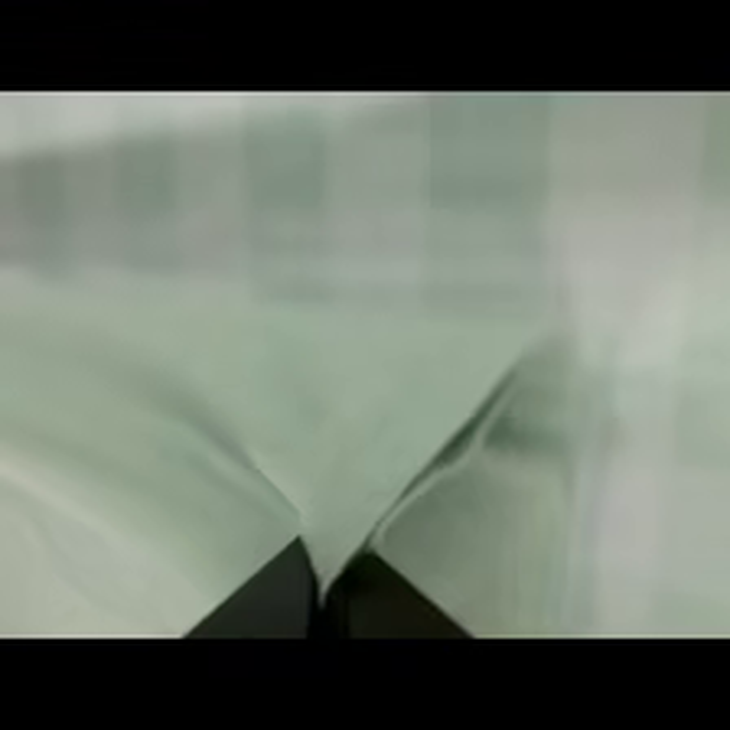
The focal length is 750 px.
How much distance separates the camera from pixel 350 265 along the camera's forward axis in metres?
0.265

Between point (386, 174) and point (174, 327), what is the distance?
4.94 inches

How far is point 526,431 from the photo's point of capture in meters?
0.238

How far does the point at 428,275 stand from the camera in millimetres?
247

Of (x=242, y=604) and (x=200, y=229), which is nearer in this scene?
(x=242, y=604)

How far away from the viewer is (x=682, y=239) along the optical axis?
19.5cm

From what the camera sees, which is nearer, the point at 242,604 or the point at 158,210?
the point at 242,604

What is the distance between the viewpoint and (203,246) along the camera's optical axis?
30.5cm

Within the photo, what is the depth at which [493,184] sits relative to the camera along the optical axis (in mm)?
223

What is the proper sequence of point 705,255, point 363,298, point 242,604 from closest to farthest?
point 242,604
point 705,255
point 363,298

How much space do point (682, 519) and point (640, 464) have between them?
19mm

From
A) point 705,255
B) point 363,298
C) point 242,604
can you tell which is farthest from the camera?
point 363,298

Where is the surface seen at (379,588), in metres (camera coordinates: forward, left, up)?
(0.154, -0.013, -0.038)

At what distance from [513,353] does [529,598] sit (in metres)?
0.083

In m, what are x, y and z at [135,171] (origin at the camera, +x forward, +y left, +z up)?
(0.321, 0.078, 0.101)

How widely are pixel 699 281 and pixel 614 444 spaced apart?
0.053 metres

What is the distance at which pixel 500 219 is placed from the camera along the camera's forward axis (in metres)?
0.225

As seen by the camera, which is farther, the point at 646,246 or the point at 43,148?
the point at 43,148

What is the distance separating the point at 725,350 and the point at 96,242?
266 millimetres

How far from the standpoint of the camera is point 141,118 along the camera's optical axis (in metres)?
0.311

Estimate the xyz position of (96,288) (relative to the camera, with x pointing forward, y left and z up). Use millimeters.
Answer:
(357, 105, 56)

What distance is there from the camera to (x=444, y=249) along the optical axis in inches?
9.47

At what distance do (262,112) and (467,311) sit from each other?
0.349 feet
